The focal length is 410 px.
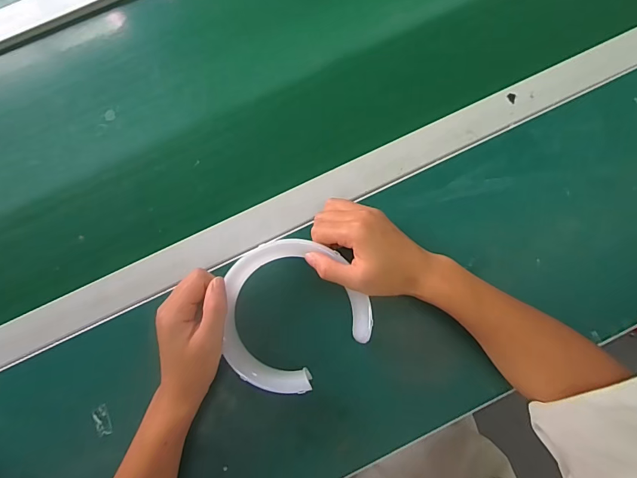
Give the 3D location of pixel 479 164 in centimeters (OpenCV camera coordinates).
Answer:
(17.8, -8.2, 44.8)

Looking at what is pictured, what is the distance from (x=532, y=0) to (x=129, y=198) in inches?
20.23

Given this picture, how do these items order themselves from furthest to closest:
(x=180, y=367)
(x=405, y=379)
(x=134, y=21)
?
(x=134, y=21)
(x=405, y=379)
(x=180, y=367)

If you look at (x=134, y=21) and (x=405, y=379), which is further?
(x=134, y=21)

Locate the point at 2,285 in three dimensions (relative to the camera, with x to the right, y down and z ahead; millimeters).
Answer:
(-350, 52, 448)

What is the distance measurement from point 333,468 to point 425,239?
0.255m

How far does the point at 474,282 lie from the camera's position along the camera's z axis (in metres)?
0.380

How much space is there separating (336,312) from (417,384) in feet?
0.367

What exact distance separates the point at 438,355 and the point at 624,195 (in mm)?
268

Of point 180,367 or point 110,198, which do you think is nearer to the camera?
point 180,367

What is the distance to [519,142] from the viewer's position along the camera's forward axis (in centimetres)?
44.9

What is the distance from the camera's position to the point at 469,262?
1.437ft

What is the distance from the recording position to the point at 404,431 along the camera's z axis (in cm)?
41.5

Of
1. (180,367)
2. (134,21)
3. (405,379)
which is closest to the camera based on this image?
(180,367)

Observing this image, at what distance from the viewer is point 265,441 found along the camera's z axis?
1.373 feet

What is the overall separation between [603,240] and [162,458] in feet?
1.633

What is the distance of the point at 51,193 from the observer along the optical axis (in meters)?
0.446

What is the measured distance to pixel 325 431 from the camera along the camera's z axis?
1.382 feet

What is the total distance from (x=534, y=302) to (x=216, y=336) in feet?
1.076

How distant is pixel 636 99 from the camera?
45.7 centimetres

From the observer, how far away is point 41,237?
442 millimetres

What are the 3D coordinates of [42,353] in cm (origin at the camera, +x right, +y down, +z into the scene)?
(-29.3, 12.1, 43.0)

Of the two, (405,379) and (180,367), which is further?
(405,379)
